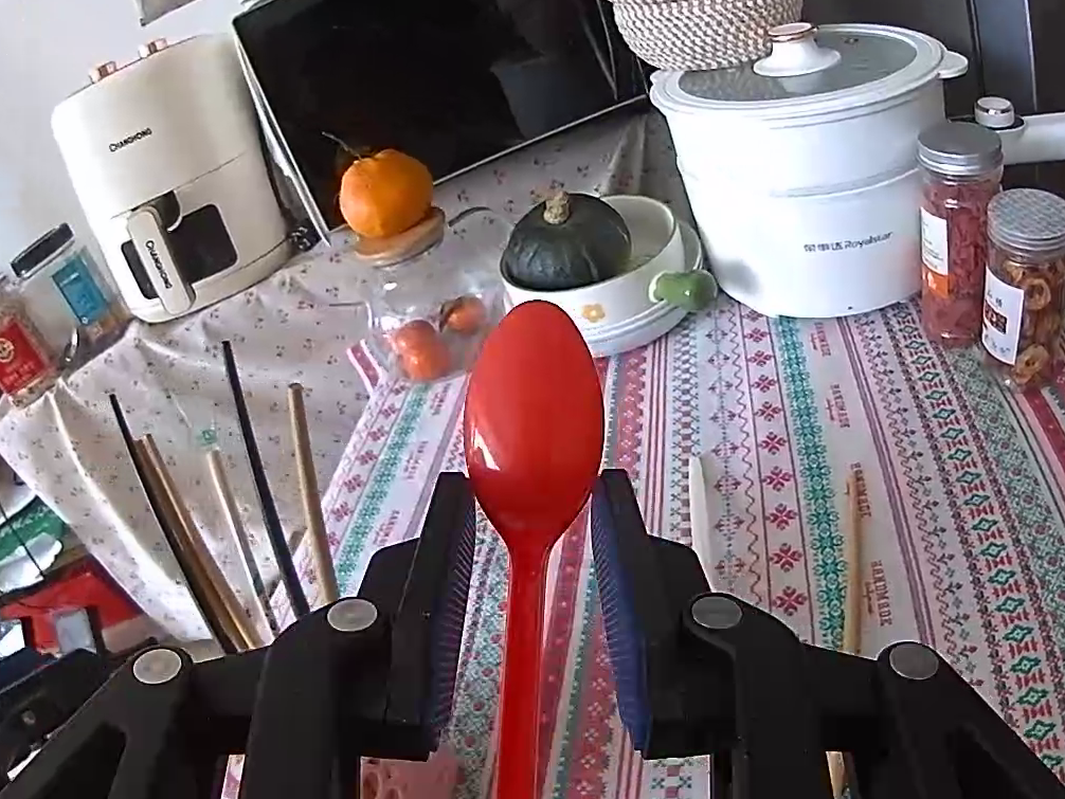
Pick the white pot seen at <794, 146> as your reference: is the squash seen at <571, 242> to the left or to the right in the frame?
Left
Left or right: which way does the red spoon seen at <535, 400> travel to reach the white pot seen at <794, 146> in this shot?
Right
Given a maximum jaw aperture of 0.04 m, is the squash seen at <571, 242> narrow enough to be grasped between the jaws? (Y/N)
N
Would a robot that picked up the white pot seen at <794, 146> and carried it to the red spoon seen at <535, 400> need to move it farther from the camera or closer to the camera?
Closer
